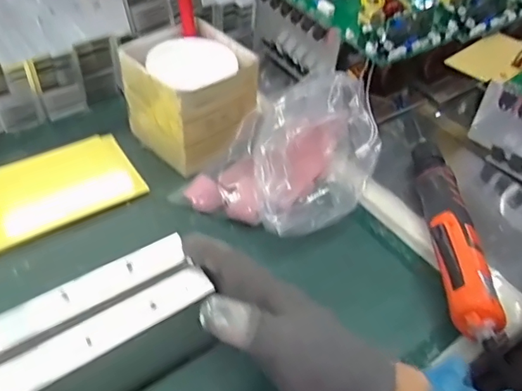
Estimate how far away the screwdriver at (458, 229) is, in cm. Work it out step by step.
Edge pixels: (417, 143), (485, 340)
Actual size across the view ≈ 20.2 cm
Apparent size = √((485 - 417)² + (340 - 143)²) = 208 px
Focal length ≈ 490 px
Depth = focal length · actual size / apparent size = 490 · 20.2 / 208 = 47.6 cm
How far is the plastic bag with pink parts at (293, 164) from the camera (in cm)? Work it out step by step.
Edge pixels: (360, 79), (239, 221)
Actual size across the view ≈ 18.5 cm
Apparent size = √((360 - 239)² + (221 - 79)²) = 187 px
Depth = focal length · actual size / apparent size = 490 · 18.5 / 187 = 48.5 cm
